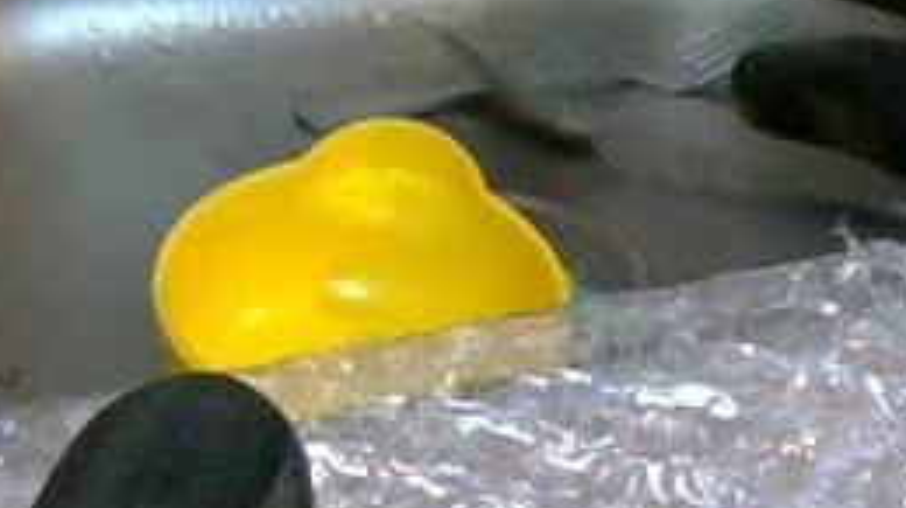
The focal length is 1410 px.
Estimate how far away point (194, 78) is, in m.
0.469
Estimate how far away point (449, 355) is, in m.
0.184
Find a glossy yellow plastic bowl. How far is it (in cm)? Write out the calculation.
Pixel: (362, 243)
Endpoints: (156, 273), (506, 205)
Apparent size = sqrt((506 - 156)^2 + (273 - 205)^2) = 357 px
Physical size: about 9.7 cm
Depth = focal length * physical size / apparent size = 1410 * 9.7 / 357 = 38.3 cm
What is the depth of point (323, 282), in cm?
39.8
